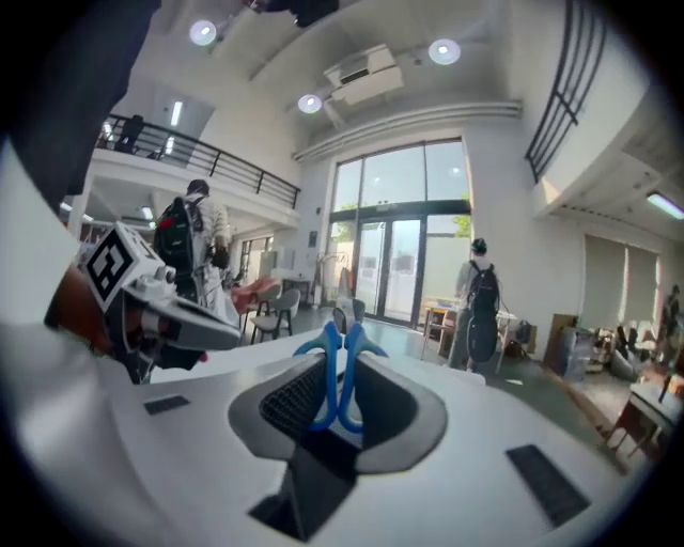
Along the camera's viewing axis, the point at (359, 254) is 402 cm out.
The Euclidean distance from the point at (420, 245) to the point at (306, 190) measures 374 cm.
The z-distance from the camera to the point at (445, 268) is 298 cm.
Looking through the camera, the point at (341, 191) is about 437 cm away.
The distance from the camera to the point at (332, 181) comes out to 435 cm.
